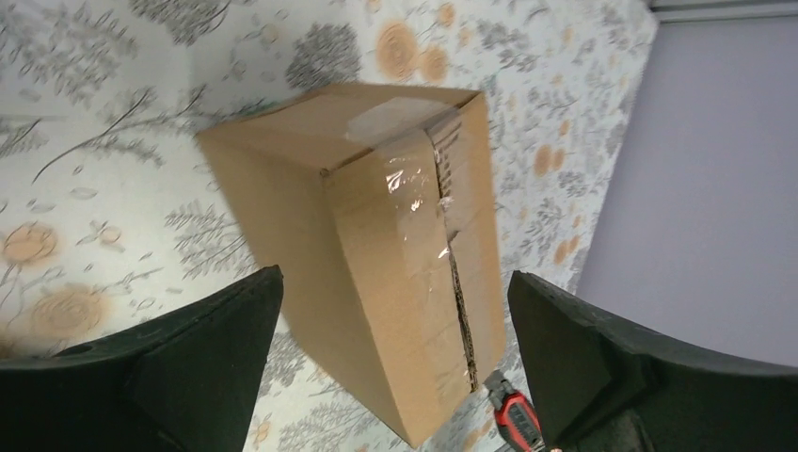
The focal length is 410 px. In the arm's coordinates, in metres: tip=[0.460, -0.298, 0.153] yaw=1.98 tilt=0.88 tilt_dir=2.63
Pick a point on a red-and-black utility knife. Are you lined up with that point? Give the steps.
Red-and-black utility knife: at (514, 411)
Where the gripper would land, going straight down: (370, 268)
Offset right in the image: about 0.126 m
Offset up in the image: about -0.160 m
Image right, in the arm's axes = (cos(yaw), sin(yaw)) = (cos(1.98), sin(1.98)) = (-0.398, 0.917)
Image up, in the arm's axes = (-sin(yaw), cos(yaw)) = (-0.917, -0.398)
Move = offset right * image right + offset up * image up = 0.126 * (-0.398, 0.917) + (-0.160) * (-0.917, -0.398) = (0.097, 0.179) m
Target = tip + move = (0.460, -0.298) + (0.097, 0.179) = (0.557, -0.119) m
Distance to move = sqrt(0.097^2 + 0.179^2) = 0.204 m
Lined up (within 0.02 m)? 0.204 >= 0.02, so no
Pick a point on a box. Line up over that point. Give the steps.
Box: at (353, 171)
Where the gripper would land, going straight down: (370, 268)
Offset right in the image: about -0.008 m
Offset up in the image: about 0.040 m
Image right, in the arm's axes = (cos(yaw), sin(yaw)) = (cos(1.98), sin(1.98)) = (-0.398, 0.917)
Image up, in the arm's axes = (-sin(yaw), cos(yaw)) = (-0.917, -0.398)
Move = offset right * image right + offset up * image up = -0.008 * (-0.398, 0.917) + 0.040 * (-0.917, -0.398) = (-0.033, -0.023) m
Target = tip + move = (0.460, -0.298) + (-0.033, -0.023) = (0.427, -0.321) m
Distance to move = sqrt((-0.033)^2 + (-0.023)^2) = 0.040 m
Lined up to begin with (within 0.02 m)? 0.040 >= 0.02, so no
